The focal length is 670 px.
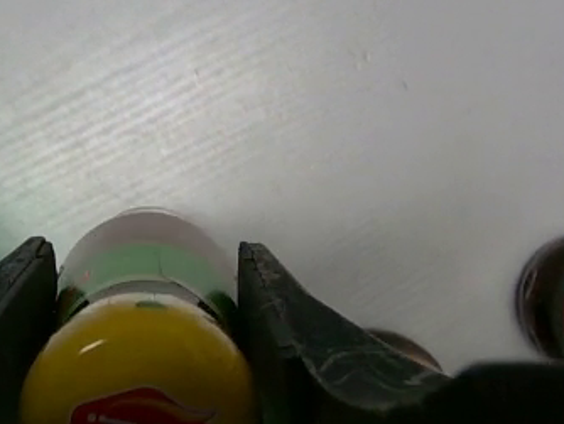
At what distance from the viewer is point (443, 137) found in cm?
32.3

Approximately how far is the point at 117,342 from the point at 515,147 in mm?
279

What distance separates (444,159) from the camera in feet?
1.06

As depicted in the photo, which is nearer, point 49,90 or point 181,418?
point 181,418

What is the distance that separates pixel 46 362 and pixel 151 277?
0.089 ft

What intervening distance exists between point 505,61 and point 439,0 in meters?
0.04

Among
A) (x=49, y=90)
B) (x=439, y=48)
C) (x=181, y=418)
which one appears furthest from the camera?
(x=439, y=48)

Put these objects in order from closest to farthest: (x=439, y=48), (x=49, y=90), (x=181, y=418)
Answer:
(x=181, y=418), (x=49, y=90), (x=439, y=48)

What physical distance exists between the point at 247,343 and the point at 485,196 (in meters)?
0.23

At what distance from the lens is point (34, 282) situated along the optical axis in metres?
0.12

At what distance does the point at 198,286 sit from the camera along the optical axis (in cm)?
11.3

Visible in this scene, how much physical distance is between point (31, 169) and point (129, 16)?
87 mm

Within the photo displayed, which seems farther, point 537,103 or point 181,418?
point 537,103

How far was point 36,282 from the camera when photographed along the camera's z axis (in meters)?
0.12

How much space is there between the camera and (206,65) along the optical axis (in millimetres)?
309

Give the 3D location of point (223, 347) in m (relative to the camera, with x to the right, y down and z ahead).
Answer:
(-0.008, 0.018, 0.088)

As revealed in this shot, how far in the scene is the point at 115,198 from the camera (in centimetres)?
30.6

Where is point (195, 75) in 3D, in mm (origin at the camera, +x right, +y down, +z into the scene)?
(-41, -65, 309)

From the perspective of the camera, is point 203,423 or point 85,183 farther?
point 85,183

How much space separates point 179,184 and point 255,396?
0.23m

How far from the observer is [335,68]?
0.32 metres

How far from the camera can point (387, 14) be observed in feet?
1.04

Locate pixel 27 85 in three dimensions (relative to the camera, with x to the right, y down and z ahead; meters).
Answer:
(-0.120, -0.060, 0.299)
